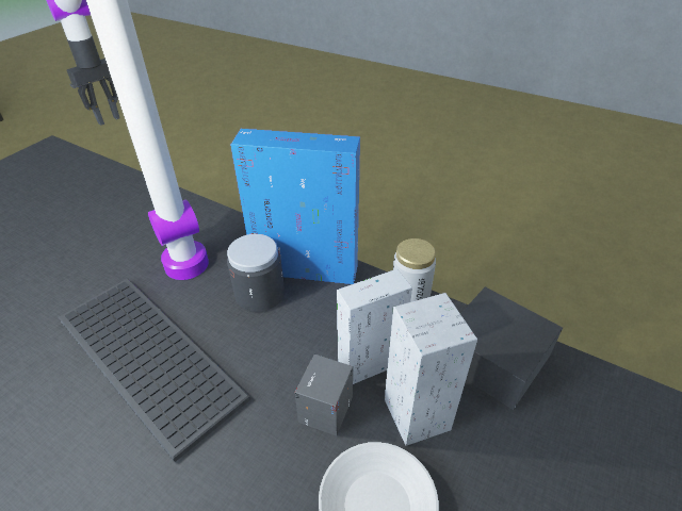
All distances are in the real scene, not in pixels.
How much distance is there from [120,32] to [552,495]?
81.3cm

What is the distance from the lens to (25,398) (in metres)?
0.74

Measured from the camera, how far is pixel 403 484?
24.96 inches

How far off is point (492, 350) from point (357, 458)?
9.58 inches

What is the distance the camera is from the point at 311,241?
0.85 metres

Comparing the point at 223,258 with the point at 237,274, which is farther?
the point at 223,258

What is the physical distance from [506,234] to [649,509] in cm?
178.3

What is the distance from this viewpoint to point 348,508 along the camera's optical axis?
0.61 meters

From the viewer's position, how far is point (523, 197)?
2.52 meters

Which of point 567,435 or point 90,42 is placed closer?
point 567,435

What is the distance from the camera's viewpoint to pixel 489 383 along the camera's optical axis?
720mm

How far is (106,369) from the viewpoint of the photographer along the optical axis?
0.76 meters

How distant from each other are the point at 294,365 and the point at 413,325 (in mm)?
278

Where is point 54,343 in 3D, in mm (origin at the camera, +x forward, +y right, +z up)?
(812, -474, -146)

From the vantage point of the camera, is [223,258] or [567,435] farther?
[223,258]

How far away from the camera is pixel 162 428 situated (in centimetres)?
68.4

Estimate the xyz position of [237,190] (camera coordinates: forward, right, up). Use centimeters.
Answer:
(258.7, -54.8, 34.6)
